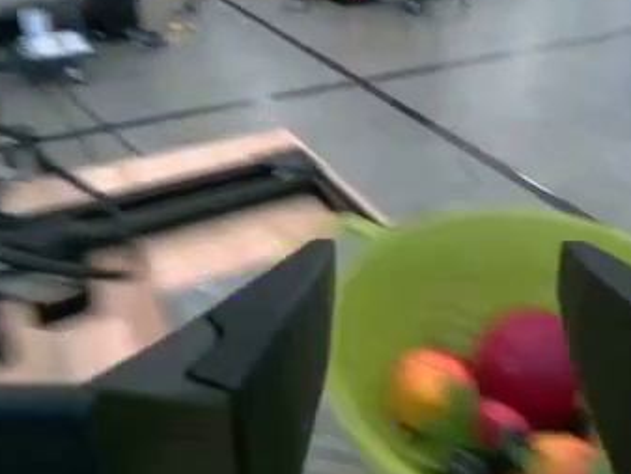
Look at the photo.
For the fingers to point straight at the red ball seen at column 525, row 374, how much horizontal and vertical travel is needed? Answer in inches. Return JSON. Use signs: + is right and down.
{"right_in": 2, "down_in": 4}
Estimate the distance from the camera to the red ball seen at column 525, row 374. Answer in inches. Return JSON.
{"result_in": 9}
